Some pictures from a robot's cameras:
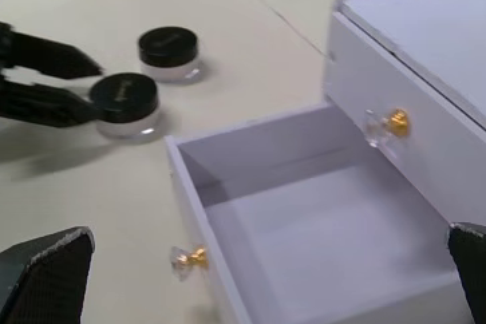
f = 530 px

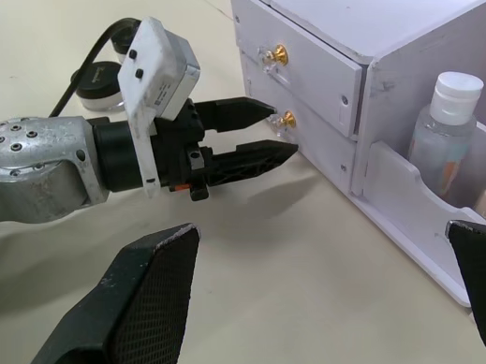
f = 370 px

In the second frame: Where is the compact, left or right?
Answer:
Left.
